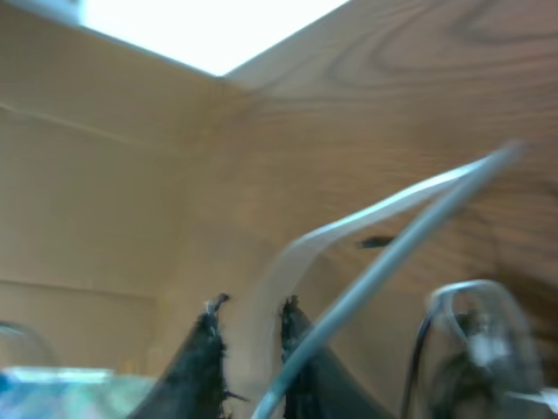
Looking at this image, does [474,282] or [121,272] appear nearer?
[474,282]

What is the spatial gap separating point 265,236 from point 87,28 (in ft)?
2.131

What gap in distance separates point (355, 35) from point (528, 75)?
249 mm

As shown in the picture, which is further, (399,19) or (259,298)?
(259,298)

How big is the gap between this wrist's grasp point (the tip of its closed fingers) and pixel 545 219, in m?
0.253

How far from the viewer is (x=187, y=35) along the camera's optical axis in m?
0.774

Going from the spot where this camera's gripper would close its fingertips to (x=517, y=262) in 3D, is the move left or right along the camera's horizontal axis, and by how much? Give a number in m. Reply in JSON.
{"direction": "right", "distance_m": 0.172}

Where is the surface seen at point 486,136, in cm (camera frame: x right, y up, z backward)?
(16.2, 5.7, -31.3)

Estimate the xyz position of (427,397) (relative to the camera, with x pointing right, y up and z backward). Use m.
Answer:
(0.115, -0.147, -0.307)

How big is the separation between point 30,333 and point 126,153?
1.583ft

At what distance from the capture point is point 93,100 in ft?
2.723

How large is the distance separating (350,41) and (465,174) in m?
0.268

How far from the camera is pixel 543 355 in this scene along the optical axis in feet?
0.819

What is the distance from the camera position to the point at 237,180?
0.726 meters

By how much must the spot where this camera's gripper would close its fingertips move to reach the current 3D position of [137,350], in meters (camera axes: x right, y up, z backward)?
(-0.361, -0.337, -0.863)

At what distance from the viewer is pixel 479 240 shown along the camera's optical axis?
11.79 inches

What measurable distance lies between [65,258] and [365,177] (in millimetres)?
747

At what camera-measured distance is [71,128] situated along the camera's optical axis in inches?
32.10

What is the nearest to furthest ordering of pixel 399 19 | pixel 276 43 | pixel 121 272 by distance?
1. pixel 399 19
2. pixel 276 43
3. pixel 121 272

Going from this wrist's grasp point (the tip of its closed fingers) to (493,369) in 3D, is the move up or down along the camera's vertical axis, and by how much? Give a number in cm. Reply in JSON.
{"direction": "down", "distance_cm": 7.4}

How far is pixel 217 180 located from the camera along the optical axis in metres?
0.817

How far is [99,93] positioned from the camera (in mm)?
835

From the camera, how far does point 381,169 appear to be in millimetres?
404

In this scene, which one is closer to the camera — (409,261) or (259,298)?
(409,261)

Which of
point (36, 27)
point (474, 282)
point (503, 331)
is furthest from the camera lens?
point (36, 27)

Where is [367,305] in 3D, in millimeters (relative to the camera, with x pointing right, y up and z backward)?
(86, -94, -379)

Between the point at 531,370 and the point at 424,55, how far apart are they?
0.939ft
